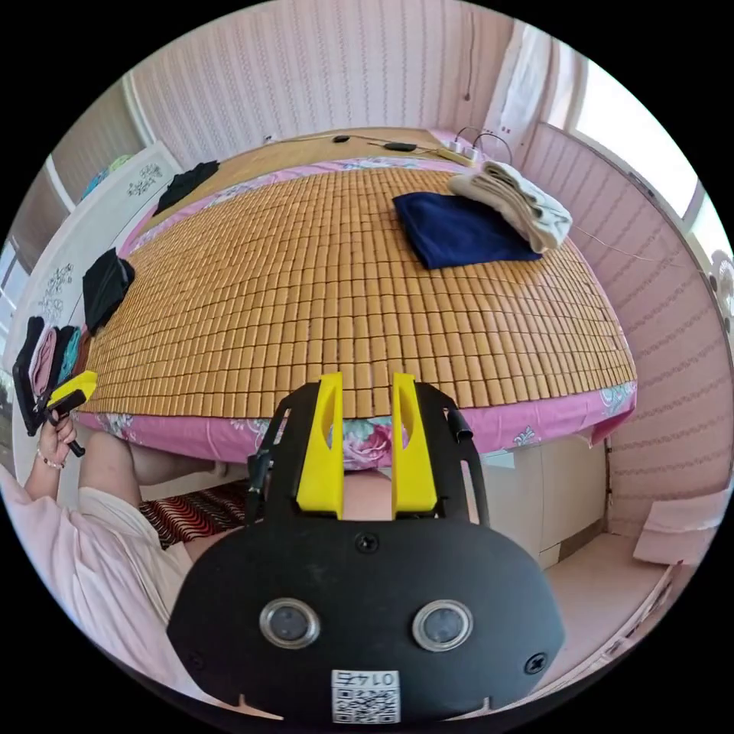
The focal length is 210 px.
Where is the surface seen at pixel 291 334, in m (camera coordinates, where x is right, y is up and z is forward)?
(-0.152, 0.079, 0.409)

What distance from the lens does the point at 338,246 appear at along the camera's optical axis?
0.491 meters

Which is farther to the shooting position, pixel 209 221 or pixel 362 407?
pixel 209 221

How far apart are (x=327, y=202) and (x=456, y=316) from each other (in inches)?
23.16

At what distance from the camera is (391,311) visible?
1.368 feet

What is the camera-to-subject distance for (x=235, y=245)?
533mm

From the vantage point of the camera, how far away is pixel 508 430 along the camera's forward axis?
0.350 metres

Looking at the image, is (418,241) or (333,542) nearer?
(333,542)

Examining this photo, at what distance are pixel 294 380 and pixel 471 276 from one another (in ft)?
1.507

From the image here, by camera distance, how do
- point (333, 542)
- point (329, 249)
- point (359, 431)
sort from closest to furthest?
point (333, 542) → point (359, 431) → point (329, 249)

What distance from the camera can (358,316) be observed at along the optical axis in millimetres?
416

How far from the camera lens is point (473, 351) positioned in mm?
381

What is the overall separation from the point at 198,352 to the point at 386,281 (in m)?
0.464

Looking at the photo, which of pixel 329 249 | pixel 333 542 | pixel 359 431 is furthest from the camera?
pixel 329 249

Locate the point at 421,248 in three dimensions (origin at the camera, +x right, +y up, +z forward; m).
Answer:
(0.127, 0.290, 0.438)

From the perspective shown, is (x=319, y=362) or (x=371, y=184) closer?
(x=319, y=362)

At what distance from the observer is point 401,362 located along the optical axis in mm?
382

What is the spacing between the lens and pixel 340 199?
58.4 cm

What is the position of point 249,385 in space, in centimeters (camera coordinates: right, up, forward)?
(-22.8, -2.3, 37.6)

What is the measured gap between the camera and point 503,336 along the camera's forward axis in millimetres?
391

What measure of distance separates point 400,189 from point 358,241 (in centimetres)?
37.0

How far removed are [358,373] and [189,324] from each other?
1.549ft

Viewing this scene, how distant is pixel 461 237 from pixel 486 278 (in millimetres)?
125
